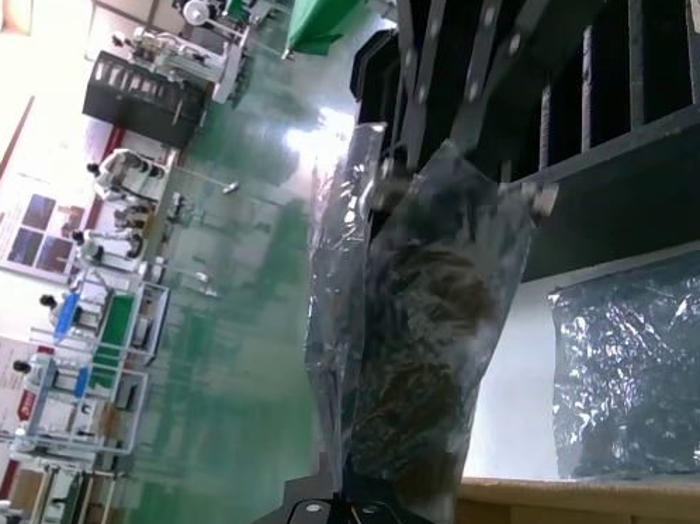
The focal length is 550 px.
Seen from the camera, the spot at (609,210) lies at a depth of 415 millimeters.
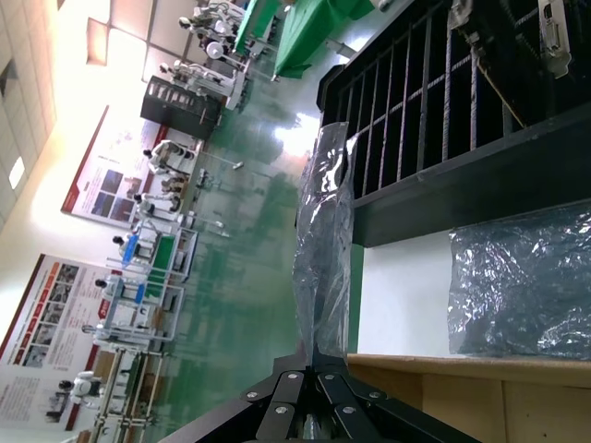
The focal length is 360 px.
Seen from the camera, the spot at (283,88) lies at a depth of 4542 millimeters.
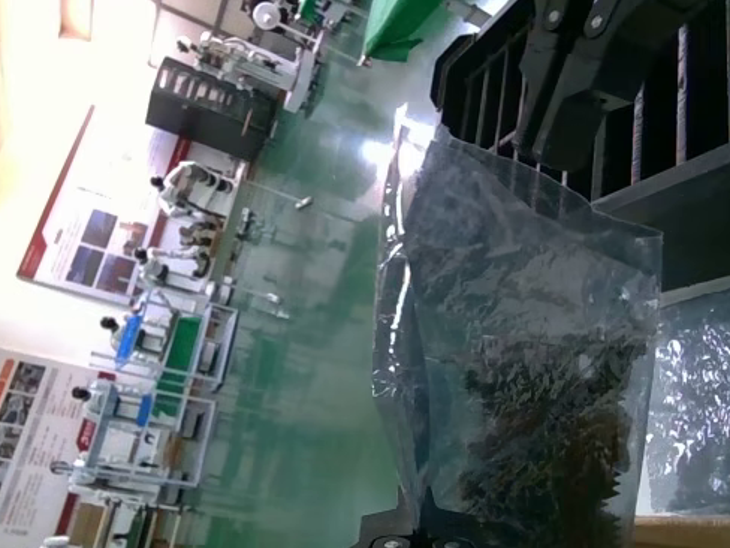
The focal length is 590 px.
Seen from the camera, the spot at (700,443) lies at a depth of 426 millimeters.
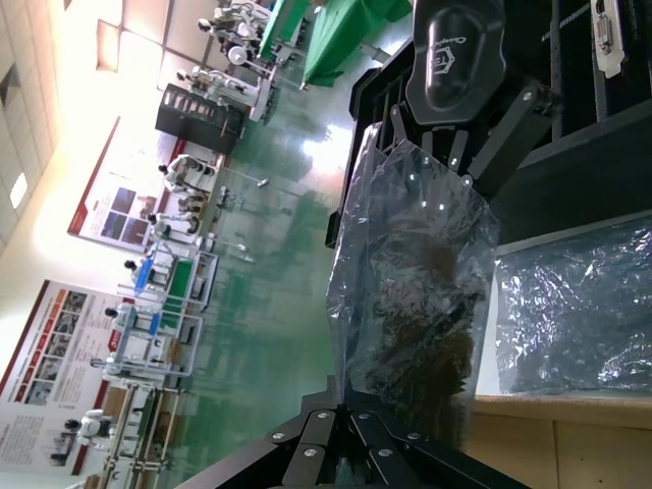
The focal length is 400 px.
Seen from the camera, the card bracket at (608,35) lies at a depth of 351 millimeters.
